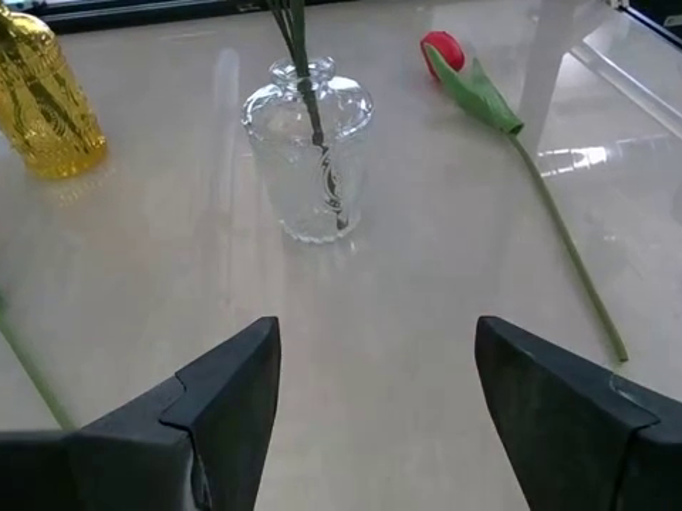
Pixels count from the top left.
In the comparison of the yellow vase at x=4, y=47 and the green stem at x=601, y=310, the gripper's nearest is the green stem.
